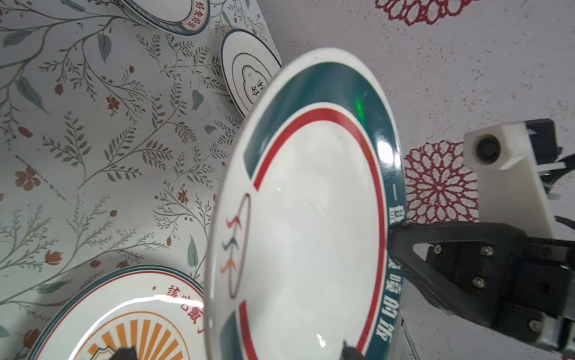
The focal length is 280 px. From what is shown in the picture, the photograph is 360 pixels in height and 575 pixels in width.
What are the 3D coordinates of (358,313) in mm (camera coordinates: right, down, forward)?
(43, 80, 184)

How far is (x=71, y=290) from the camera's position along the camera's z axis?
19.0 cm

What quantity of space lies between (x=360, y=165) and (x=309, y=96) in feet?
0.229

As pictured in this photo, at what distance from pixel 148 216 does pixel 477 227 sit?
0.270 meters

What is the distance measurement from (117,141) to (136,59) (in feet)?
0.339

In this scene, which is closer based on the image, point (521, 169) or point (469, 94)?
point (521, 169)

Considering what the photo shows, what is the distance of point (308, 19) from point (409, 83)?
0.769 feet

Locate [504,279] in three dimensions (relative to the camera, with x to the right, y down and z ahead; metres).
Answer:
(0.138, 0.062, 0.208)

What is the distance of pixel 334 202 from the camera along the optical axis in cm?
16.1

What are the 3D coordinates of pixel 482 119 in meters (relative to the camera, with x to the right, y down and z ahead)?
(0.324, -0.092, 0.558)

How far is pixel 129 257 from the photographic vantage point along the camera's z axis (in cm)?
23.4

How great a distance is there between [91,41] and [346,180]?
28.3 centimetres

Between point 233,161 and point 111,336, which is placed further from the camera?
point 111,336

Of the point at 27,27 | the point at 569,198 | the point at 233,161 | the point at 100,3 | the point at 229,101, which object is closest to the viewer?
the point at 233,161

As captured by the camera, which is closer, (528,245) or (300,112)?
(300,112)

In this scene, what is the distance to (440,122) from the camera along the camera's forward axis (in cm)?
58.3

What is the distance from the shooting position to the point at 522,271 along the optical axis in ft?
0.680

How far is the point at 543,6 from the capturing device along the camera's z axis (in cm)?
49.4

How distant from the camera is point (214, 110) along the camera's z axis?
387 millimetres

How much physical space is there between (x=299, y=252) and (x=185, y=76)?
0.307 metres

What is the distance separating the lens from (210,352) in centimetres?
7.5

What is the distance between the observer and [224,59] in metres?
0.413

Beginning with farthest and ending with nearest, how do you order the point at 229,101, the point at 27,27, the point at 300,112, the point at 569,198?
1. the point at 569,198
2. the point at 229,101
3. the point at 27,27
4. the point at 300,112
